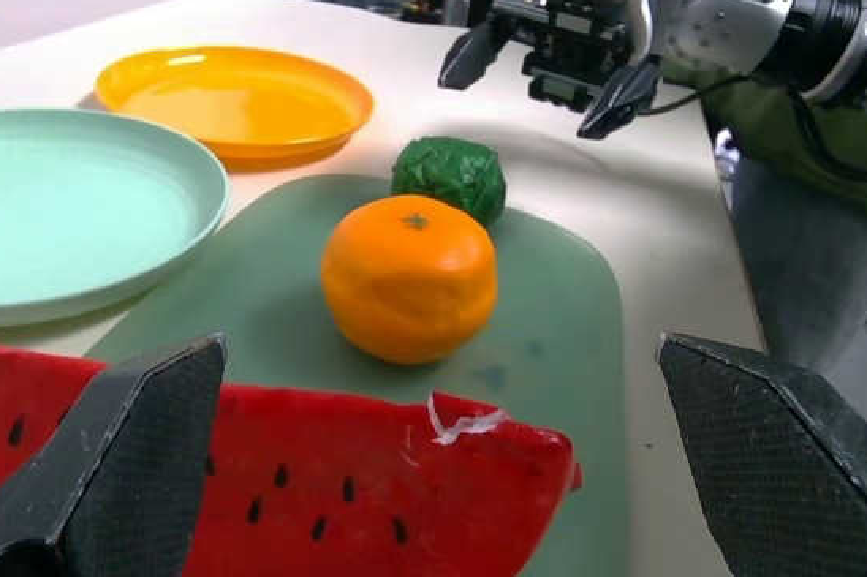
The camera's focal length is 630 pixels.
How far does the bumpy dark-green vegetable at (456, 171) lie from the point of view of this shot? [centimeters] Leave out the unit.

32.8

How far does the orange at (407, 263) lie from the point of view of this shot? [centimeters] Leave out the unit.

23.4

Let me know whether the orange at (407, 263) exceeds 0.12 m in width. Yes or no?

No

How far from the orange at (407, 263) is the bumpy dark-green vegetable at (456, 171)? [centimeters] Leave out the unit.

11.2

